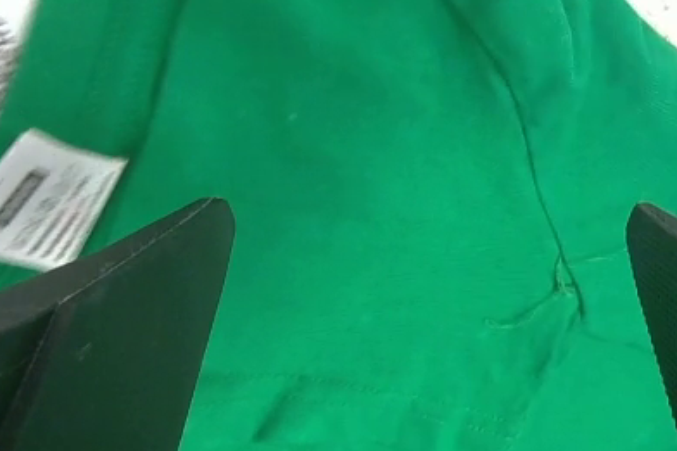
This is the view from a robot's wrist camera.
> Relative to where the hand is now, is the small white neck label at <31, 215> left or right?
left
